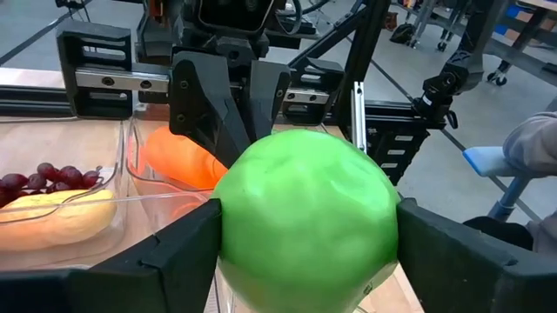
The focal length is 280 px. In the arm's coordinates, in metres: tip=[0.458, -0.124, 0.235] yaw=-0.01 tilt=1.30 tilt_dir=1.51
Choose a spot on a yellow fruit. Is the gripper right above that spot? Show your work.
Yellow fruit: at (50, 225)
Going straight down, the gripper lands at: (306, 208)
Error right in the image ≈ -0.215 m
Error up in the image ≈ 0.111 m, ignoring height (the point only appears below the landing spot because of the viewpoint)
Image right, in the arm's axes = (cos(yaw), sin(yaw)) = (cos(-0.01), sin(-0.01)) = (1.000, -0.010)
Image up, in the arm's axes = (-sin(yaw), cos(yaw)) = (0.010, 1.000)
Move = error right × image right + error up × image up = -0.215 × (1.000, -0.010) + 0.111 × (0.010, 1.000) = (-0.214, 0.113) m
Target = tip + move = (0.458, -0.124) + (-0.214, 0.113) = (0.244, -0.011) m
Distance to move = √((-0.214)² + 0.113²) = 0.242 m
Lined up (within 0.02 m)? 0.242 ≥ 0.02, so no
